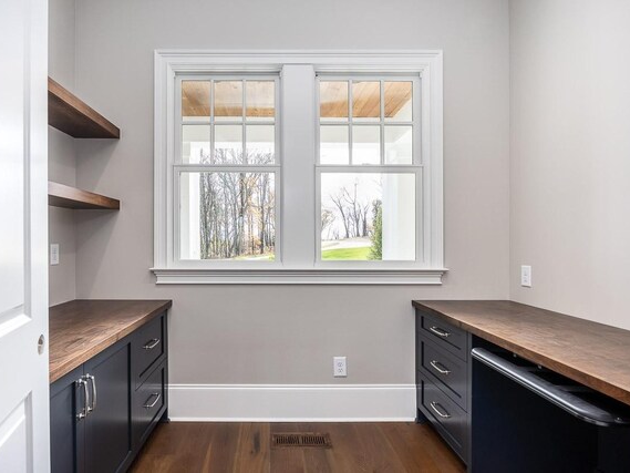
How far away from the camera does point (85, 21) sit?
2.41 m

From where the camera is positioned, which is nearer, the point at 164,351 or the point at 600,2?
the point at 600,2

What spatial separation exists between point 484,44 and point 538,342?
2.03 metres

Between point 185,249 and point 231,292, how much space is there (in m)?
0.45

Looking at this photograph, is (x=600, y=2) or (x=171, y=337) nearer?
(x=600, y=2)

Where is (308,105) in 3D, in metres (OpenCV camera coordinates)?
(-0.05, -0.87, 2.49)

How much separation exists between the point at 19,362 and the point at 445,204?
7.78ft

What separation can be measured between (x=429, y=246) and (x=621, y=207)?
1.06 metres

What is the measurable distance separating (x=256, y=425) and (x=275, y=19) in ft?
8.70

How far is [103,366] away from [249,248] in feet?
3.92

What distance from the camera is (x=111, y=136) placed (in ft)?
7.75

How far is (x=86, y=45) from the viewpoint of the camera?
242 centimetres

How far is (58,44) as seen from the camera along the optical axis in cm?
222

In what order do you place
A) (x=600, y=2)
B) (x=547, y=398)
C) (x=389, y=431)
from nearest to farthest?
(x=547, y=398)
(x=600, y=2)
(x=389, y=431)

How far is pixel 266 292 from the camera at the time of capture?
8.13 feet

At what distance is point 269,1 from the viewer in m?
2.47

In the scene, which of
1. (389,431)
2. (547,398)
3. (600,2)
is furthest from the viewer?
(389,431)

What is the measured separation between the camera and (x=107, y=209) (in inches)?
94.7

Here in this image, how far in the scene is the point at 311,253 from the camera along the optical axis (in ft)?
8.19

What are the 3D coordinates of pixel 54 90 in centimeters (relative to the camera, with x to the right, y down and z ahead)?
(-119, -67, 167)

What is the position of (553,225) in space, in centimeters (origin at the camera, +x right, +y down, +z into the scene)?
(134, -6, 215)

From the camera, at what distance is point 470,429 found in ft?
5.91
